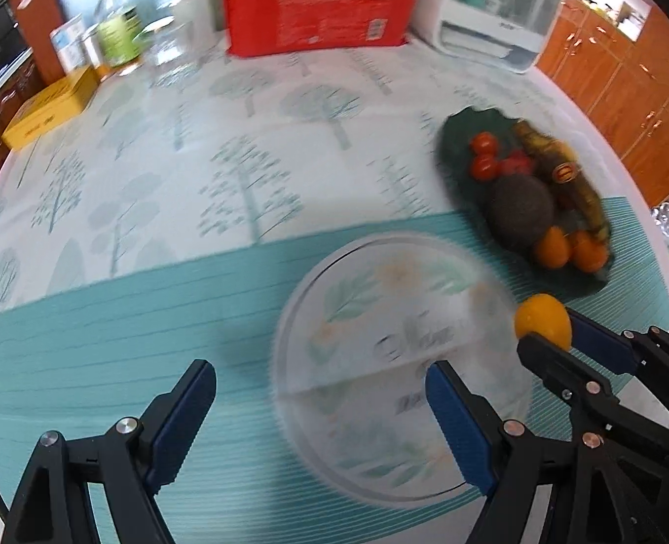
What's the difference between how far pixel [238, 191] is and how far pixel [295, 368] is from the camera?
about 54 millimetres
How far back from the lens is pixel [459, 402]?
about 85 millimetres
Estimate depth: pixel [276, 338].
about 196 millimetres
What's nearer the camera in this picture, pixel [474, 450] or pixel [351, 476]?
pixel [474, 450]
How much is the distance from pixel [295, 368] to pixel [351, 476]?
about 82 millimetres
